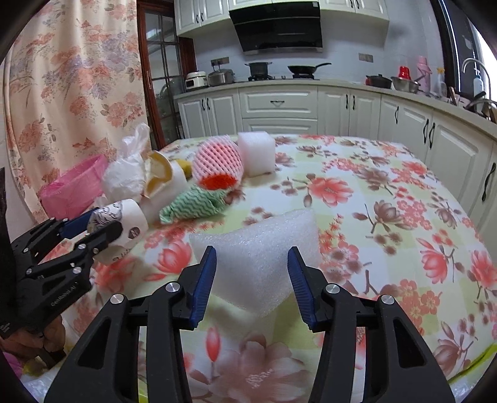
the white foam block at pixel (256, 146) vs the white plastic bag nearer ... the white plastic bag
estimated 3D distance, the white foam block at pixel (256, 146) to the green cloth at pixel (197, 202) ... 5.4 in
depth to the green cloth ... 9.7 in
